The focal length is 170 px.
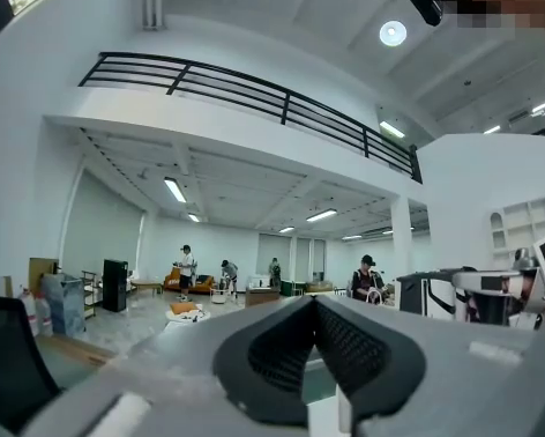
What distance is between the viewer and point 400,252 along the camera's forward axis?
221.3 centimetres

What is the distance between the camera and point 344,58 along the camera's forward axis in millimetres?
2606

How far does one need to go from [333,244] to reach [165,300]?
5.675 m

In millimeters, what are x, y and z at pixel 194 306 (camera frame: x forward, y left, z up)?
(3371, 1640, -1795)

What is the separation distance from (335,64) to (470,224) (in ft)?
12.568

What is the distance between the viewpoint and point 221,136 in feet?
5.570

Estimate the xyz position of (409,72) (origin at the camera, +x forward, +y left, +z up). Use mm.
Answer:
(2620, -3213, 3680)

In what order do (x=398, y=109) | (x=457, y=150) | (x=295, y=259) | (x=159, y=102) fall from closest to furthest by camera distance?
(x=159, y=102)
(x=457, y=150)
(x=398, y=109)
(x=295, y=259)

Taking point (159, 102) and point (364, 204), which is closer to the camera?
point (159, 102)

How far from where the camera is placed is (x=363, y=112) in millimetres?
2836

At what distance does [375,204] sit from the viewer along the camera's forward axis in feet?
10.772

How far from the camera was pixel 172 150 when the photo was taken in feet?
7.669

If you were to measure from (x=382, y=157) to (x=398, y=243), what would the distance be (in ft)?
4.979

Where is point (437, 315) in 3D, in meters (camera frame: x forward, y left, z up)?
(1.263, -1.741, -1.131)

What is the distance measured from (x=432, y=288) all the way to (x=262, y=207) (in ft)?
12.485

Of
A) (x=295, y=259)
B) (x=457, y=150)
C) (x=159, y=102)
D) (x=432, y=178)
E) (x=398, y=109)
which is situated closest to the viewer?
(x=159, y=102)

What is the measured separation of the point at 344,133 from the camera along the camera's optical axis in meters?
2.347

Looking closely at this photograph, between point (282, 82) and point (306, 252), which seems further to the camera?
point (306, 252)

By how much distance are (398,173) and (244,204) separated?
3422 mm

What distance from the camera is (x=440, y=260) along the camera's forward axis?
6.966 feet

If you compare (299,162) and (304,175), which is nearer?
(299,162)

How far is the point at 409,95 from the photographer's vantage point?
3155mm

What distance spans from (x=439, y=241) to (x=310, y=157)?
2730 millimetres
